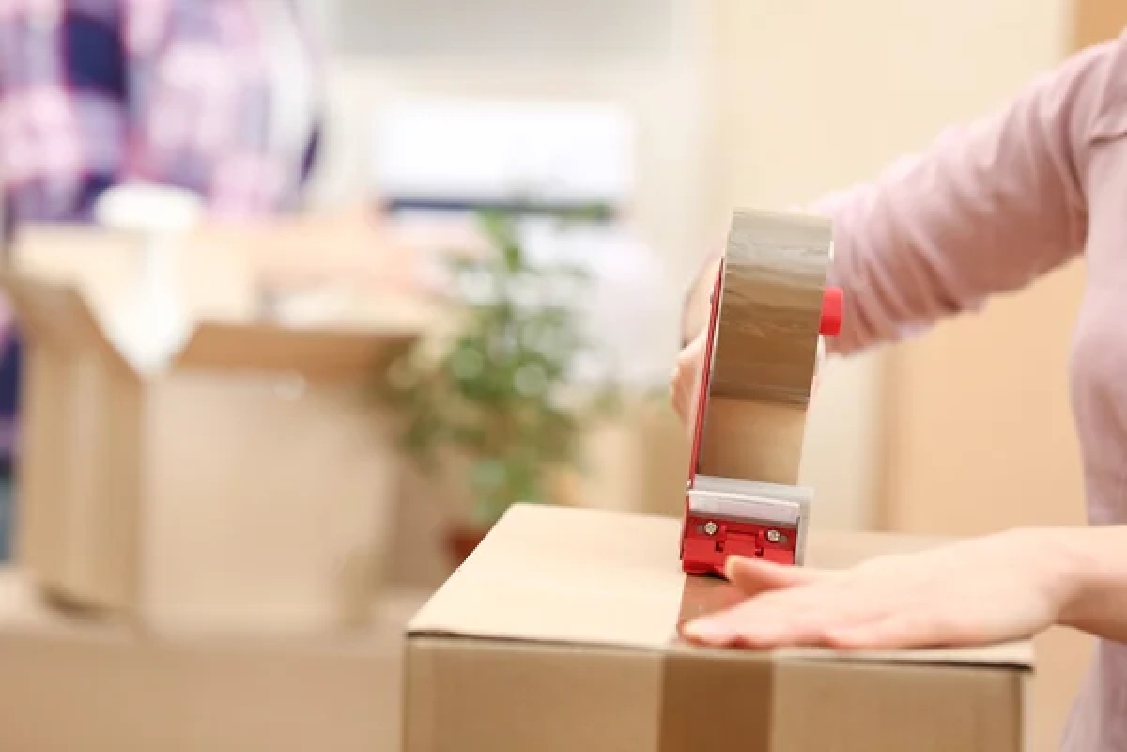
The scene depth at the green potted plant is 2.7 m.
Lengthwise, the green potted plant comes in at around 0.4 m.
